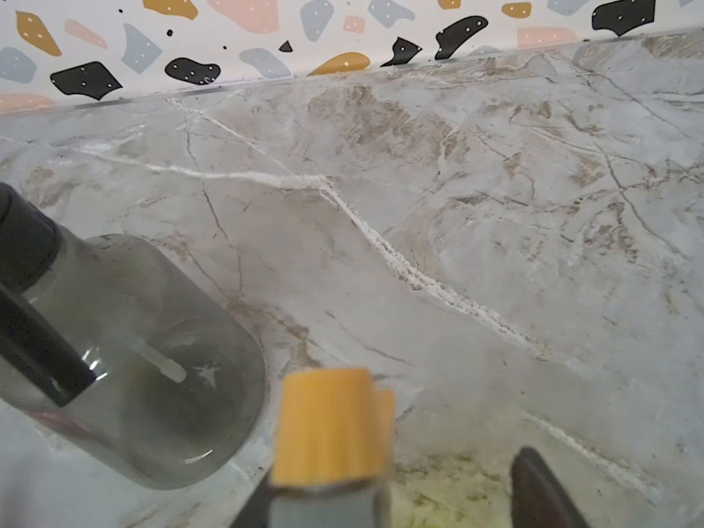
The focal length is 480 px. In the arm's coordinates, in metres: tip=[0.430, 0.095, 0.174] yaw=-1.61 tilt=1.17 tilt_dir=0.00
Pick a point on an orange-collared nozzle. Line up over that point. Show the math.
Orange-collared nozzle: pixel (325, 444)
Where the gripper would land: (411, 475)
Error right in the image: about -0.008 m
Error up in the image: about -0.005 m (measured parallel to the ground, though from here the point appears above the landing spot)
Image right, in the arm's axes = (cos(yaw), sin(yaw)) = (cos(-1.61), sin(-1.61)) = (-0.039, -0.999)
Image up, in the arm's axes = (-sin(yaw), cos(yaw)) = (0.999, -0.039)
Move = error right * image right + error up * image up = -0.008 * (-0.039, -0.999) + (-0.005) * (0.999, -0.039) = (-0.005, 0.008) m
Goal = tip + move = (0.430, 0.095) + (-0.005, 0.008) = (0.425, 0.103) m
Length of the move = sqrt((-0.005)^2 + 0.008^2) = 0.009 m
Lined up before the move (within 0.02 m)? 0.009 < 0.02, so yes
